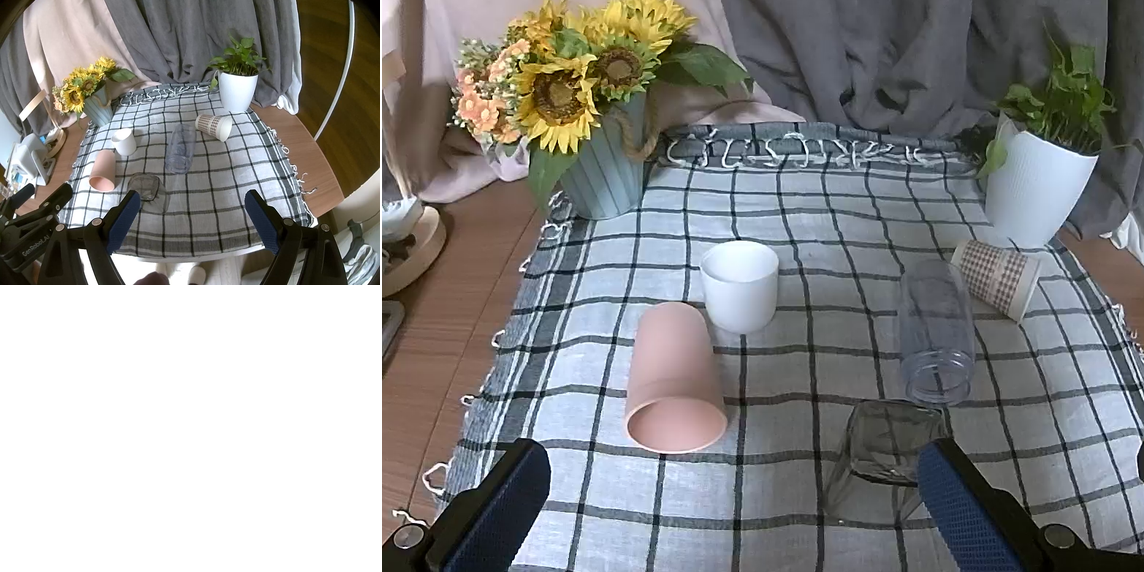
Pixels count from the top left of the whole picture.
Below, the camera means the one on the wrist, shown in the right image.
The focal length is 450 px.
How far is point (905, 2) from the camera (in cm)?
44.5
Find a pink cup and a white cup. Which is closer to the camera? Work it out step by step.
Pink cup: pixel (672, 377), depth ~ 30.9 cm
White cup: pixel (740, 285), depth ~ 37.0 cm
Depths: 30.9 < 37.0
Closer: pink cup
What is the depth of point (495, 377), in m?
0.39
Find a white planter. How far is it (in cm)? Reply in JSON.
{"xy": [1034, 183], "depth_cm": 43.6}
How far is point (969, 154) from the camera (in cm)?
59.0
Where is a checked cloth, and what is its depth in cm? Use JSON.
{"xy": [739, 535], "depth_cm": 29.7}
